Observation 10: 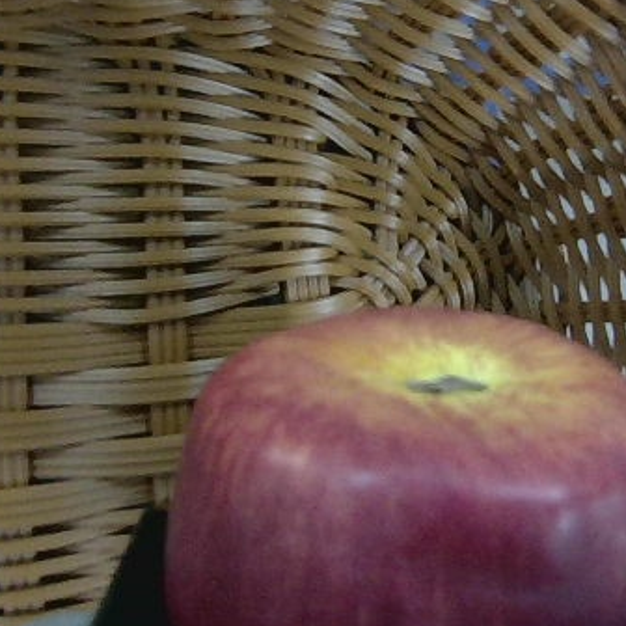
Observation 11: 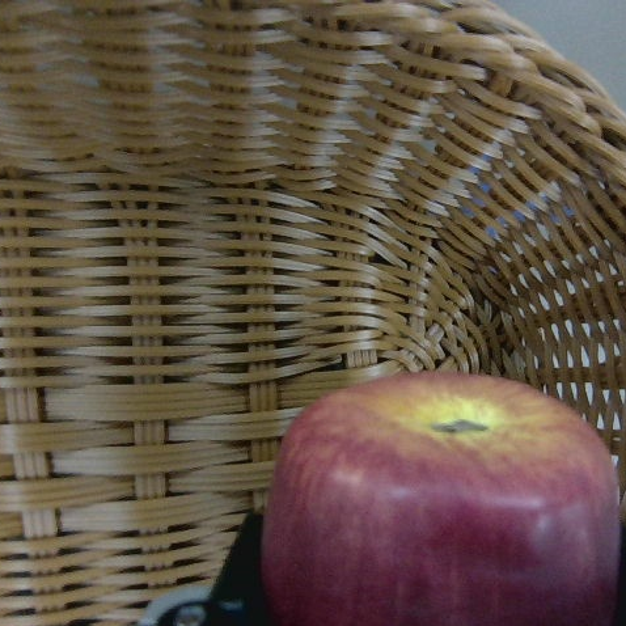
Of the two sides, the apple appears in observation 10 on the right.
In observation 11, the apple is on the right.
